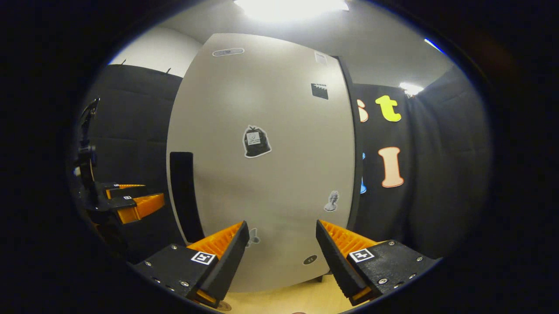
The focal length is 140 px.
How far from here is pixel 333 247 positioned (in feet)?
0.27

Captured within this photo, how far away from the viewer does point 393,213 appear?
67.8cm

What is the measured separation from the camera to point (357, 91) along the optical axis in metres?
0.99

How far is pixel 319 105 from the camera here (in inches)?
9.19

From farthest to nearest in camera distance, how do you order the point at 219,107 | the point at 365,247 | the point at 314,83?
the point at 314,83
the point at 219,107
the point at 365,247

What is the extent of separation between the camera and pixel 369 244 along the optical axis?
73 mm

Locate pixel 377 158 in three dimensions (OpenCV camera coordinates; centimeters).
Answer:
(67.9, -1.1, 81.0)

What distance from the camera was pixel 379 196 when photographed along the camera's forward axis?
0.74 metres

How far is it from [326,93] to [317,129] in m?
0.10

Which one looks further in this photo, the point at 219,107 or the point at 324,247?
the point at 219,107

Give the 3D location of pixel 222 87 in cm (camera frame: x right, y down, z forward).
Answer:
(-7.8, -11.2, 15.4)

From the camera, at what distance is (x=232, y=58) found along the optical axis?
0.15 m

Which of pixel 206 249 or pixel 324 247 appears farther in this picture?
pixel 324 247

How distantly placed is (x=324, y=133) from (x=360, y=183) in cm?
16.2

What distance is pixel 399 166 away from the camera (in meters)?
0.74

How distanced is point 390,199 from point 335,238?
962mm

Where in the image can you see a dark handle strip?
(185, 196)

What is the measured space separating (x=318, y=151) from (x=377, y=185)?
819 mm
